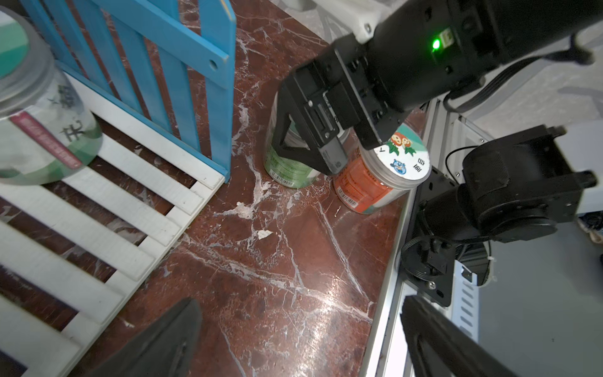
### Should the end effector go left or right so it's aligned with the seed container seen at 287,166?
Left.

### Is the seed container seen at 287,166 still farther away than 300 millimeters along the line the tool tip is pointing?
No.

